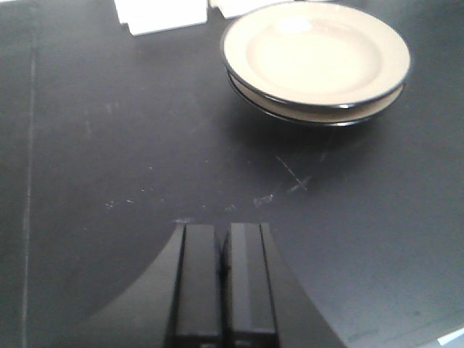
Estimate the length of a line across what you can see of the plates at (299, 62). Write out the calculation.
Actual size ≈ 21.1 cm
Edge pixels: (223, 58), (410, 69)
Size in pixels = √((410 − 223)² + (69 − 58)²) = 187 px
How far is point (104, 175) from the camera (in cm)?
41.5
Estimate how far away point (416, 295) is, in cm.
31.5
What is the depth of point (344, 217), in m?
0.369
